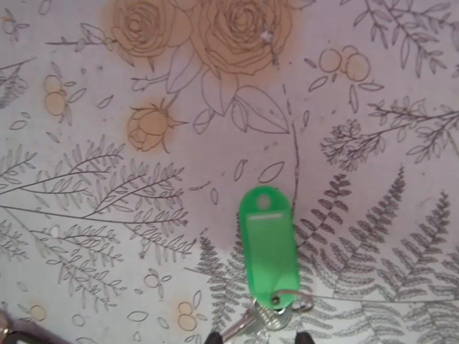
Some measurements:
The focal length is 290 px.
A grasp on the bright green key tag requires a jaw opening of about 2.1 centimeters.
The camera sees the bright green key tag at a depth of 11.9 centimeters.
